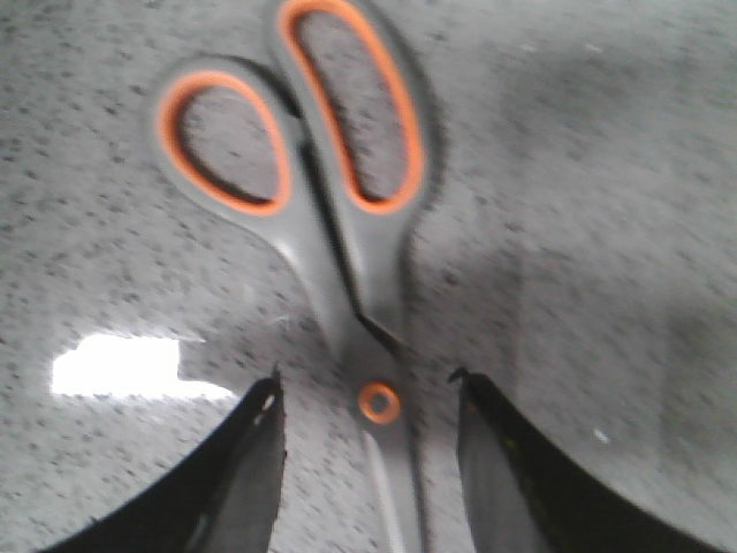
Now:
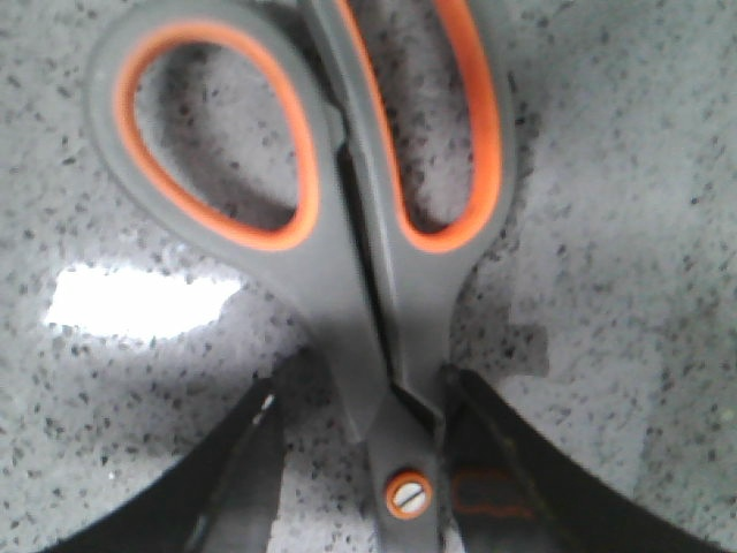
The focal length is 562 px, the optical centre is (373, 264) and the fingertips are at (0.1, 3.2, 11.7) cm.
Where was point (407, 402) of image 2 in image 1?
[370, 327]
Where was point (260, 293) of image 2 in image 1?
[259, 247]
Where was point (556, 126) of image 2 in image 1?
[462, 108]
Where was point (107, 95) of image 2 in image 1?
[153, 120]
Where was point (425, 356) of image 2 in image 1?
[381, 289]
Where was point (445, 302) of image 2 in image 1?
[393, 246]
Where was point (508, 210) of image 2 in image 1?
[431, 167]
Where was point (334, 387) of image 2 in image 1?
[318, 316]
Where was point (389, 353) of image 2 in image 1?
[351, 288]
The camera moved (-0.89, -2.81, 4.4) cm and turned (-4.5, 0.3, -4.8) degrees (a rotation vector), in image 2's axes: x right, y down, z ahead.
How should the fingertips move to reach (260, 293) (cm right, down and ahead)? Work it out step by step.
Same point in image 1: (259, 247)
Lens distortion: small
Without the rotation = (259, 247) rotated by (4.5, -0.3, 4.8) degrees = (259, 193)
Disparity in y = 193 - 293 = -100 px
Pixels from centre = 193 - 264 = -71 px
Depth = (focal length * move down - pixels from centre * move ahead) / disparity = (562 * (-2.81) - (-71) * 4.4) / (-100) = (-1579.22 - (-312.4)) / (-100) = -1266.82 / (-100) = 12.7 cm
Right of the camera = (x - centre x) * depth / focal length = (260 - 373) * 12.7 / 562 = -2.6 cm
Down from the camera = (y - centre y) * depth / focal length = (293 - 264) * 12.7 / 562 = 0.7 cm
Offset = (right, down, depth) - fingertips = (-2.6, 0.7, 12.7) - (0.1, 3.2, 11.7) = (-2.7, -2.5, 1.0) cm
Would closing now pinch that exact spot? no
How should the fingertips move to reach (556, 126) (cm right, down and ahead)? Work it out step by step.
Same point in image 1: (462, 108)
Lens distortion: small
Without the rotation = (462, 108) rotated by (4.5, -0.3, 4.8) degrees = (476, 68)
Disparity in x = 476 - 556 = -80 px
Pixels from centre = 476 - 373 = 103 px
Depth = (focal length * move right - pixels from centre * move ahead) / disparity = (562 * (-0.89) - 103 * 4.4) / (-80) = (-500.18 - 453.2) / (-80) = -953.38 / (-80) = 11.9 cm
Right of the camera = (x - centre x) * depth / focal length = (556 - 373) * 11.9 / 562 = 3.9 cm
Down from the camera = (y - centre y) * depth / focal length = (126 - 264) * 11.9 / 562 = -2.9 cm
Offset = (right, down, depth) - fingertips = (3.9, -2.9, 11.9) - (0.1, 3.2, 11.7) = (3.8, -6.1, 0.2) cm
Would closing now pinch that exact spot? no
